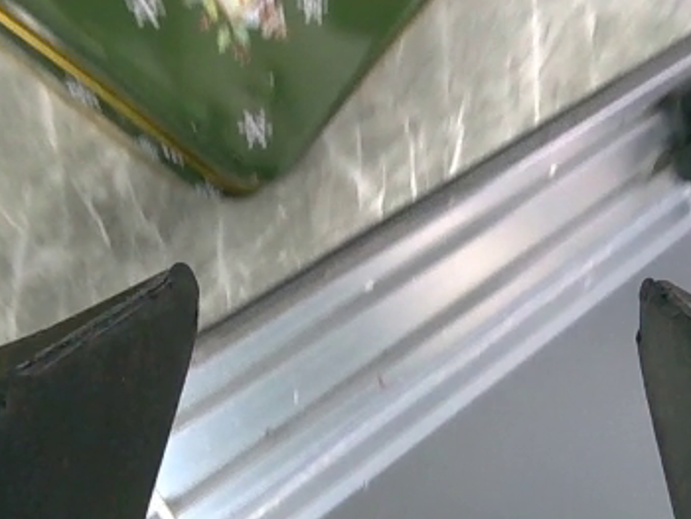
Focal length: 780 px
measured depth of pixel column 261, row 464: 32.1 centimetres
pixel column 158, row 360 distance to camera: 13.8 centimetres
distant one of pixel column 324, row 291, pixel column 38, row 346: Pixel column 324, row 291
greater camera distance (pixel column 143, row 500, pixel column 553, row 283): Pixel column 553, row 283
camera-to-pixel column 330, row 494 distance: 33.6 centimetres
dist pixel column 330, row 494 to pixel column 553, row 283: 14.4 centimetres
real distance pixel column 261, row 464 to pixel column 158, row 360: 19.4 centimetres
